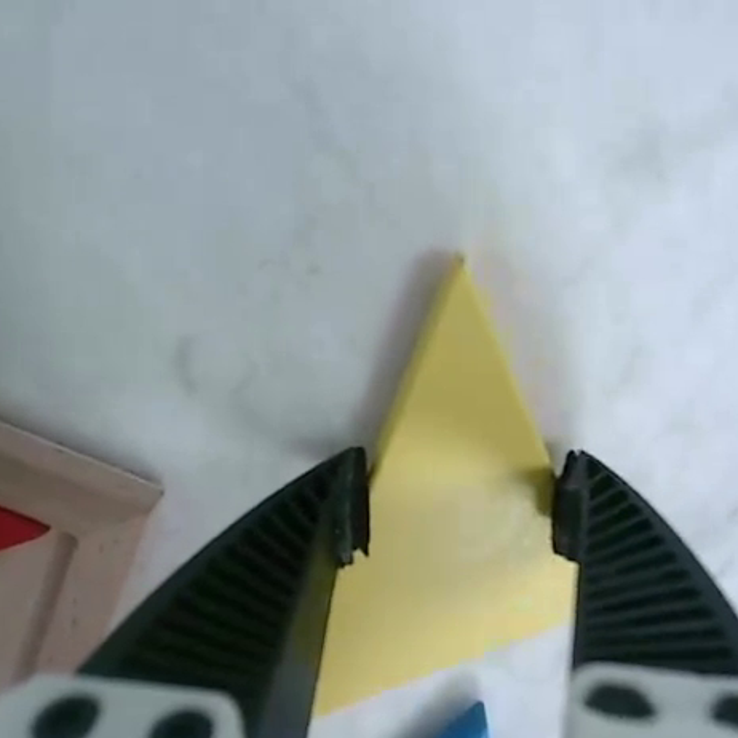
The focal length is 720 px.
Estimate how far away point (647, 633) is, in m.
0.087
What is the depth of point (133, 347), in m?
0.118
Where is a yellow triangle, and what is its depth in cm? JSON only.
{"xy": [457, 400], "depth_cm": 11.6}
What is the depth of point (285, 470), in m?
0.124
